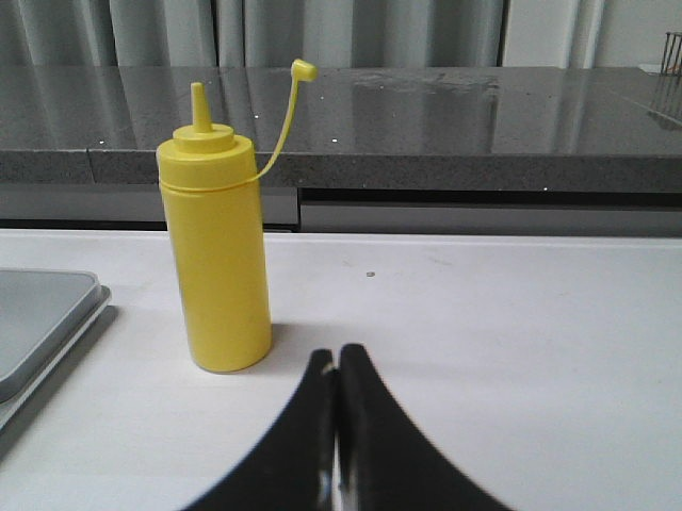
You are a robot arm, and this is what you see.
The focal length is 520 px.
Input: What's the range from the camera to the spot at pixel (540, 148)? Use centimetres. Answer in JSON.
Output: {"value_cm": 56.0}
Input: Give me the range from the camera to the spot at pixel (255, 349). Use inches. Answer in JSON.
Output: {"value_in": 15.3}
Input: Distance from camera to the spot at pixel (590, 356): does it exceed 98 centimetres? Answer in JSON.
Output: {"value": false}
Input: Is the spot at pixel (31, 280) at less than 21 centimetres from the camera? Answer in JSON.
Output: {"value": false}
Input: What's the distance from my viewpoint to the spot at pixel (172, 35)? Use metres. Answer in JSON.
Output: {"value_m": 1.116}
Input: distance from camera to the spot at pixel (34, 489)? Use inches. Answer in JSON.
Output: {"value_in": 11.8}
